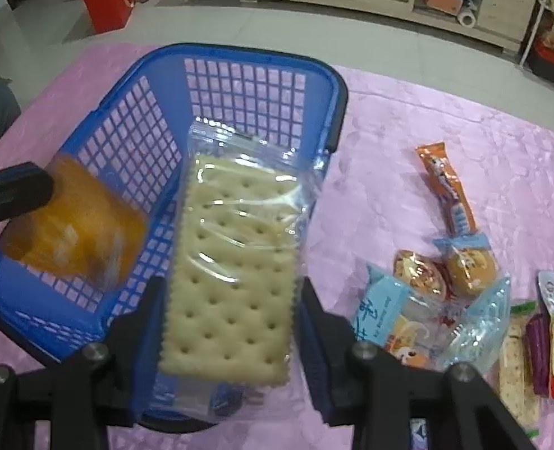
What's the range from the camera to the spot at pixel (x=120, y=81)? Roughly is fine.

approximately 24 centimeters

Distance of the spot at pixel (x=210, y=7) from the lens? Roughly is fine.

approximately 138 centimeters

How much distance lies between the spot at pixel (x=488, y=258) and the spot at pixel (x=451, y=9), point to point? Roughly is fine.

approximately 143 centimeters

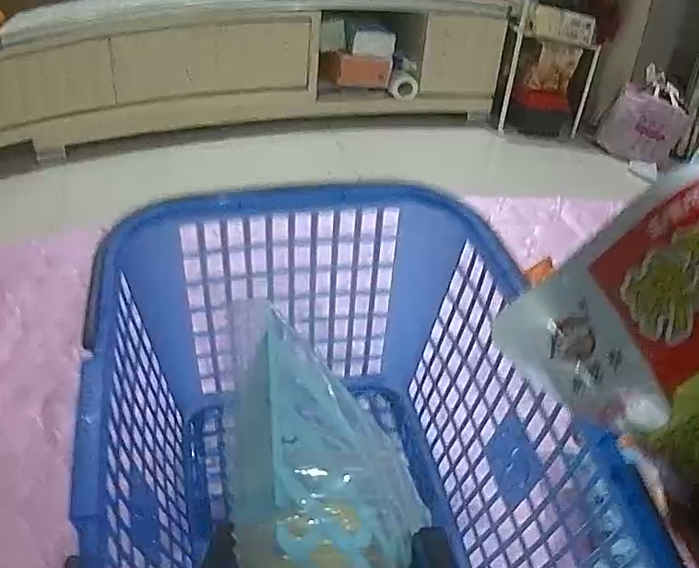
What's the range from the camera to the long cream cabinet @ (x=207, y=58)? Roughly is fine.

approximately 141 centimeters

Distance of the spot at pixel (x=325, y=526) from the lens? Roughly is fine.

approximately 10 centimeters

How much distance lies between the spot at pixel (x=175, y=166) and the spot at pixel (x=576, y=450), point to point? Roughly is fine.

approximately 139 centimeters

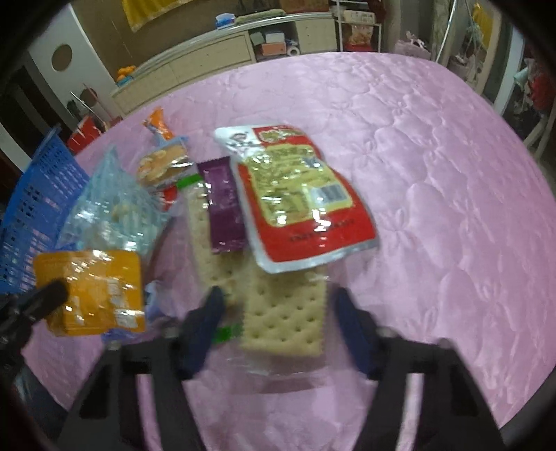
What's the range from the camera to the purple bar @ (x=224, y=205)? Roughly is fine.

approximately 13 centimeters

Distance of the spot at pixel (x=348, y=355) from the lens? Roughly is fine.

approximately 10 centimeters

How much distance lies between the purple bar @ (x=224, y=205) and the red packet @ (x=295, y=194), point to point? Roughly is fine.

approximately 5 centimeters

